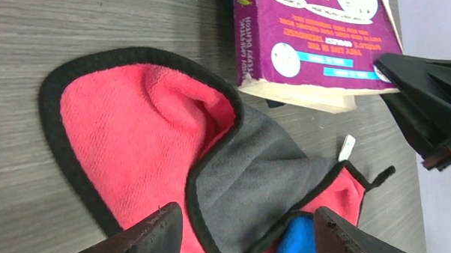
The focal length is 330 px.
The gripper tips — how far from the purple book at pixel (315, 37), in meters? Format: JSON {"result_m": 0.147}
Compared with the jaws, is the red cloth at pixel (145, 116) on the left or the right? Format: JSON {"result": "left"}
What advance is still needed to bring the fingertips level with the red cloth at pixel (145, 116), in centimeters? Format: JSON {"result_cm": 8.0}
